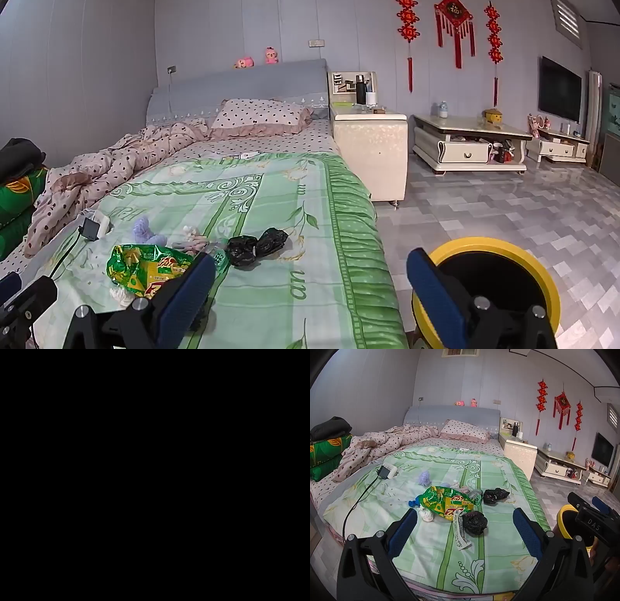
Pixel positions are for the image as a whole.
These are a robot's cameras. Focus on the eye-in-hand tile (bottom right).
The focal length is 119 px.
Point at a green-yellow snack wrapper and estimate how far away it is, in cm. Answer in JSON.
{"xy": [444, 502], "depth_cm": 36.1}
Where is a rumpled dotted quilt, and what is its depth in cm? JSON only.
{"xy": [384, 445], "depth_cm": 101.2}
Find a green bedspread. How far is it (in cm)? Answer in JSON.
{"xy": [434, 554], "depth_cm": 23.3}
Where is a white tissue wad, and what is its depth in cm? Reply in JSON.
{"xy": [426, 514], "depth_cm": 31.9}
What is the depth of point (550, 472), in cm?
183.6
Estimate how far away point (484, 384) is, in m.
1.932
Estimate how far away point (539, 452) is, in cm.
207.4
